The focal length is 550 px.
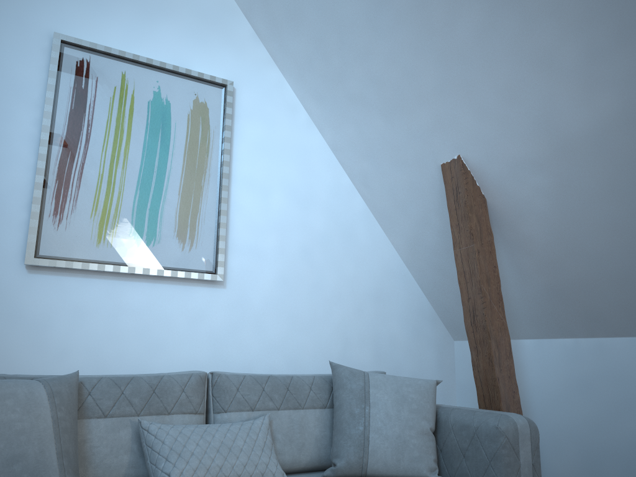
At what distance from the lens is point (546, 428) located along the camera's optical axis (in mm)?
3135

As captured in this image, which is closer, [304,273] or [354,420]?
[354,420]

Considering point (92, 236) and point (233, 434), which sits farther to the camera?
point (92, 236)

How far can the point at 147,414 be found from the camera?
208 cm

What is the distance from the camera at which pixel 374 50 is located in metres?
2.87

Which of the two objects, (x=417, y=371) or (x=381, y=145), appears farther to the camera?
(x=417, y=371)

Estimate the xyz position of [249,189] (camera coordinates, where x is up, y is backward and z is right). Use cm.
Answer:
(29, -322, -40)

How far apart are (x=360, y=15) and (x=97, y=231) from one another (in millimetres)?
1711

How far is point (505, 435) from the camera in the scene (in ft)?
7.13

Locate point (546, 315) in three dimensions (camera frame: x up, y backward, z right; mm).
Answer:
(-432, -3100, 1285)

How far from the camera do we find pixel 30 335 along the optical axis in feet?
8.27

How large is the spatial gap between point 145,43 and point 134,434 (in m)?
2.09

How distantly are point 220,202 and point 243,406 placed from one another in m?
1.21

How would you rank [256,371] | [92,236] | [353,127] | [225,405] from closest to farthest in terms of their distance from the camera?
1. [225,405]
2. [92,236]
3. [256,371]
4. [353,127]

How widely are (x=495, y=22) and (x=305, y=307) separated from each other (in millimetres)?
1827

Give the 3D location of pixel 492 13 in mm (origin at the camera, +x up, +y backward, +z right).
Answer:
(950, -2331, 737)

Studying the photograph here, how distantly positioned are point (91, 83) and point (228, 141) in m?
0.77

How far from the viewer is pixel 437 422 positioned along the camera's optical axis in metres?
2.46

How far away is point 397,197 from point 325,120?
66 cm

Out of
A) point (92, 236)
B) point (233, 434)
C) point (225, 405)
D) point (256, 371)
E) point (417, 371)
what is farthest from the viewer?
point (417, 371)

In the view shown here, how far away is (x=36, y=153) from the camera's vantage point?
267 centimetres

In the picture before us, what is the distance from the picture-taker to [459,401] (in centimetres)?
373

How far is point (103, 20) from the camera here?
2951 mm
